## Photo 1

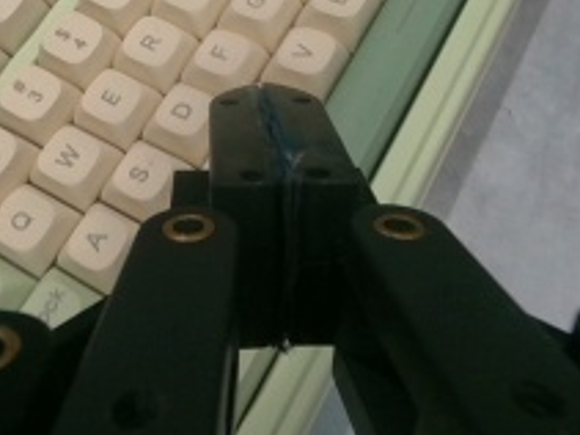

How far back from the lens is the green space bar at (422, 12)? I'd estimate 6.0 inches.
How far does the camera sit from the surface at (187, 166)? Somewhere near 5.5 inches.
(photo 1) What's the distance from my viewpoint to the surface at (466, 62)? About 6.2 inches from the camera.
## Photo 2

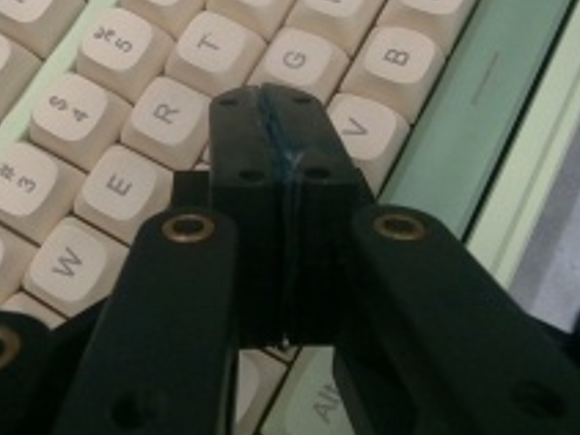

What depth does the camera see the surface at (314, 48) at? Close to 5.1 inches.
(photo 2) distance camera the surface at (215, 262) The depth is 2.8 inches.
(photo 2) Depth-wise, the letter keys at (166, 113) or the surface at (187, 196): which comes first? The surface at (187, 196) is closer to the camera.
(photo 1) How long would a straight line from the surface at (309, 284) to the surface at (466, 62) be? 3.7 inches
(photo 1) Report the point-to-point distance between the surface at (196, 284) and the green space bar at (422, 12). Around 4.4 inches.
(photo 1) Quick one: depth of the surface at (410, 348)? 2.5 inches.
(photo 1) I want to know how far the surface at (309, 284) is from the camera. 3.5 inches, roughly.
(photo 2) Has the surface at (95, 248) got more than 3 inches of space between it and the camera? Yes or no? yes
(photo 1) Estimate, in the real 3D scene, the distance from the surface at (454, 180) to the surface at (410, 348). roughly 4.3 inches
